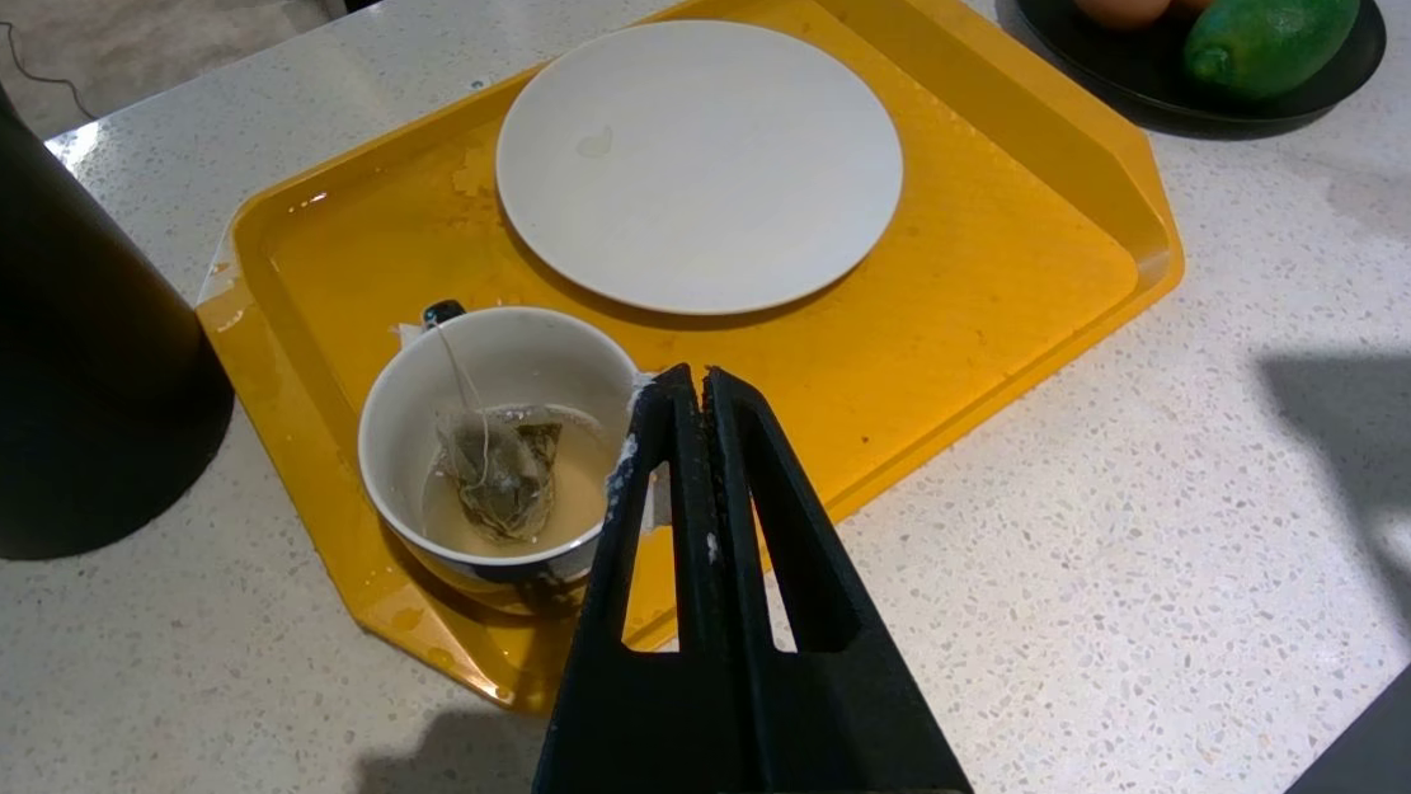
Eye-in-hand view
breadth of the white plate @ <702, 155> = 20.0 centimetres
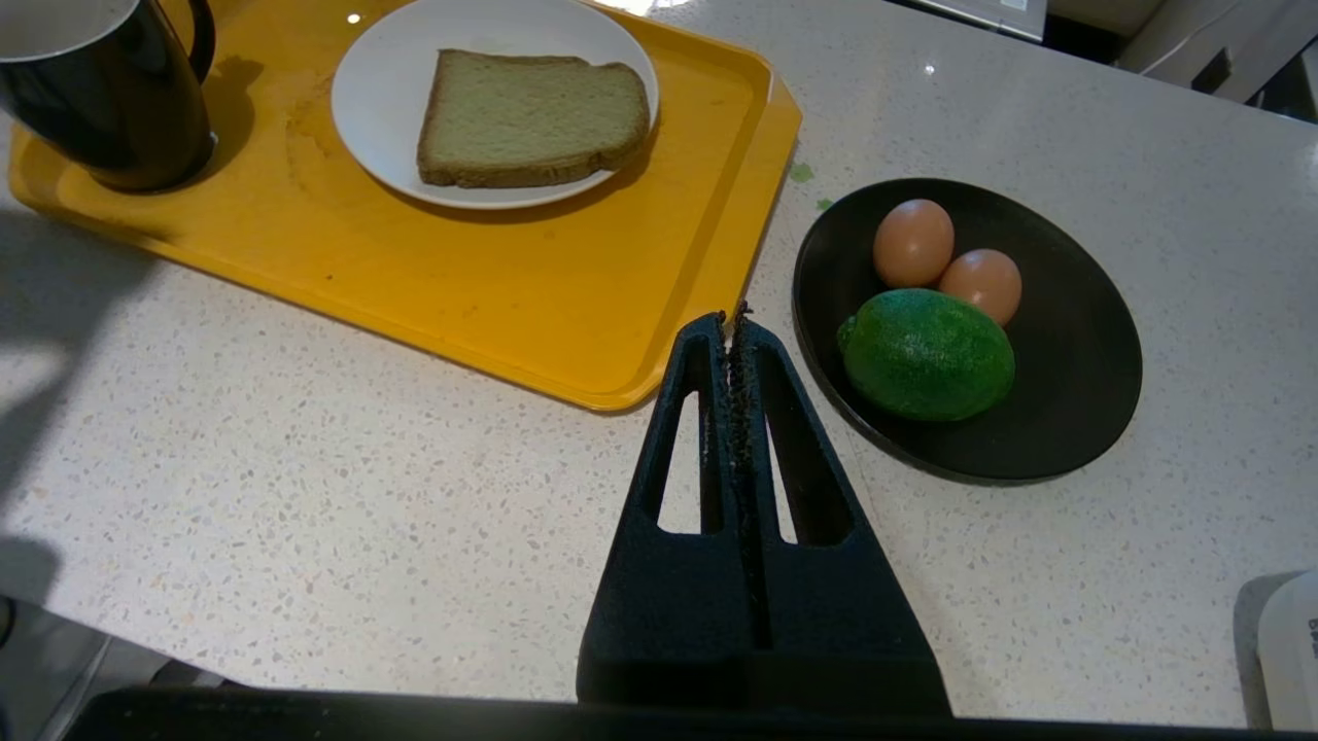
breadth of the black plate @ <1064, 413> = 19.9 centimetres
